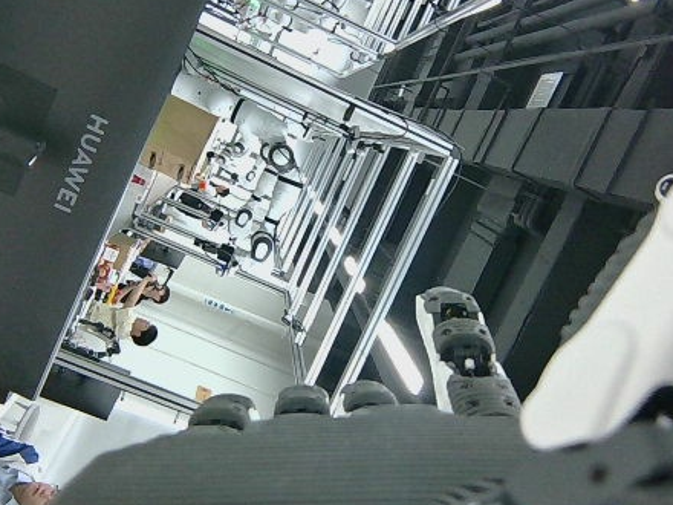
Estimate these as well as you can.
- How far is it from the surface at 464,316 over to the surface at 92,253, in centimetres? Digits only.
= 57
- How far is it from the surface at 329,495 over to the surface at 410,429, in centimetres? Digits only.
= 3
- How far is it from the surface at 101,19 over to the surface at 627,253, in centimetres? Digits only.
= 68
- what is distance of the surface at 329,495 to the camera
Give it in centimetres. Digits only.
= 13
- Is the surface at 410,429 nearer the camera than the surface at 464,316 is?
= yes
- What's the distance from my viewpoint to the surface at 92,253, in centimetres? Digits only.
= 75
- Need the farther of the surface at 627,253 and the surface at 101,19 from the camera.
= surface at 101,19
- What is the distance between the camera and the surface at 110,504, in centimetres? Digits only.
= 13
